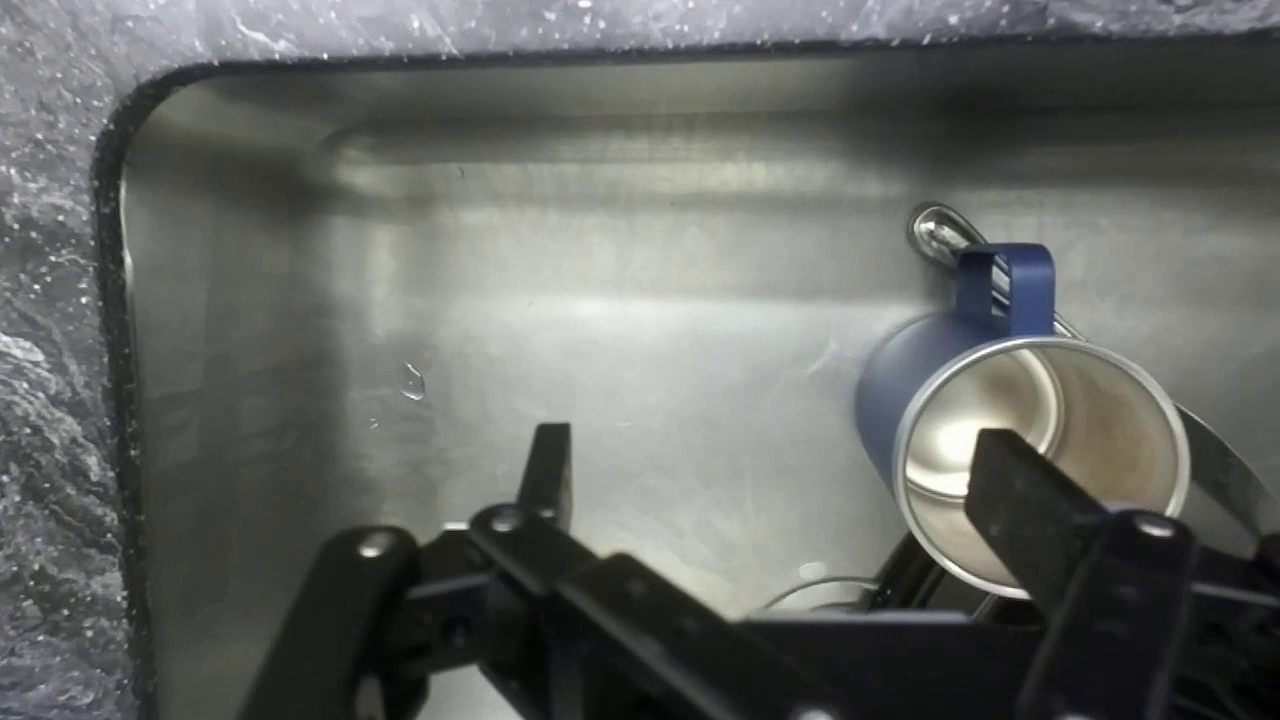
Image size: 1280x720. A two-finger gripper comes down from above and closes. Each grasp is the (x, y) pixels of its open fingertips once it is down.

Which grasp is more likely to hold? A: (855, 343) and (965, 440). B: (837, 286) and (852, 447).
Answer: A

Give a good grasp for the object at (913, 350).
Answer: [[943, 275], [951, 440]]

